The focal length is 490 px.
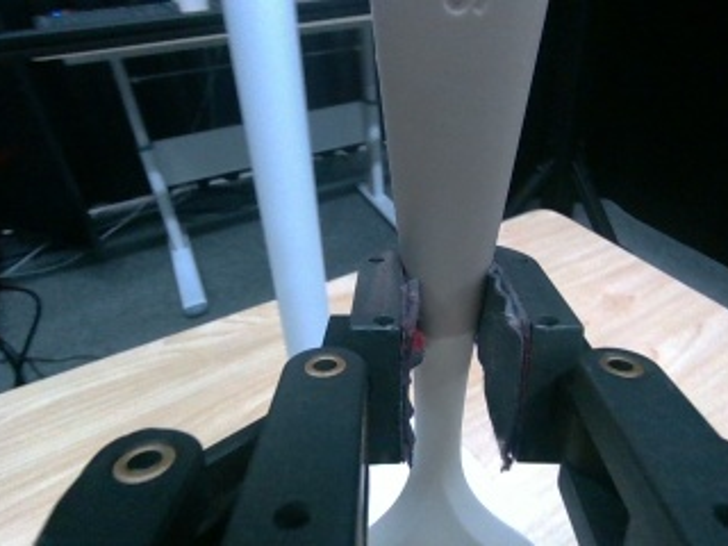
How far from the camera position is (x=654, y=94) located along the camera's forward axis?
4.523ft

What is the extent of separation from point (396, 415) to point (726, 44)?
1549 millimetres

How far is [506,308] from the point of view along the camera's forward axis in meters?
0.083

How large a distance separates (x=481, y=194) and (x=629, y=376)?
1.36 inches

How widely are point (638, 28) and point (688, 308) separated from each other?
1.259 m

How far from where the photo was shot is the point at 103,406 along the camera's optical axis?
0.420 m

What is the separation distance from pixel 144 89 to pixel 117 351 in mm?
780

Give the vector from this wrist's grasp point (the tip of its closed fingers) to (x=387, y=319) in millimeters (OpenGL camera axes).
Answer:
(-14, -1, 33)

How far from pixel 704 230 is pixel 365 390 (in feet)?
5.431

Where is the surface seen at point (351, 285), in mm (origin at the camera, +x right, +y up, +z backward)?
(-12, -13, -524)

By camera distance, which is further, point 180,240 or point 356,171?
point 356,171

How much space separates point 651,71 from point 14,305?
6.631 feet

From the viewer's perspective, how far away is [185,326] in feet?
4.644

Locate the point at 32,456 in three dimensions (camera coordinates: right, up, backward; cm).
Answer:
(-24.9, -13.8, -38.6)

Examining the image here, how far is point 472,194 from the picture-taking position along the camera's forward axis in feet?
0.250

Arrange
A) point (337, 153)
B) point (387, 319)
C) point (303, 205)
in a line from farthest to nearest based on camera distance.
point (337, 153), point (303, 205), point (387, 319)

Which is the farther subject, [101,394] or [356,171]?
[356,171]

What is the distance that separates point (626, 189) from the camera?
1558mm

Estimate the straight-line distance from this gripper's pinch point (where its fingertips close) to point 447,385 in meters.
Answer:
0.020

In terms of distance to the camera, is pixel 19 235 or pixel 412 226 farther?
pixel 19 235

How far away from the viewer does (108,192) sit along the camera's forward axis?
1.991 meters

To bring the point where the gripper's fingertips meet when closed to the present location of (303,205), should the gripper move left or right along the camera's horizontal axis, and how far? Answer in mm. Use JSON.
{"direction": "left", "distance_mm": 37}

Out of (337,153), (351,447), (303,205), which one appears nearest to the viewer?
(351,447)

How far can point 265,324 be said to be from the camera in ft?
1.601

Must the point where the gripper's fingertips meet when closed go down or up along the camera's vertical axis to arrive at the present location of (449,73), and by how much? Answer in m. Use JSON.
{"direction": "up", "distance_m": 0.032}

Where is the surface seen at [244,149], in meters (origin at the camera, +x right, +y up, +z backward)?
(-0.391, 0.410, -1.653)

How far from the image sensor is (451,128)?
0.068m
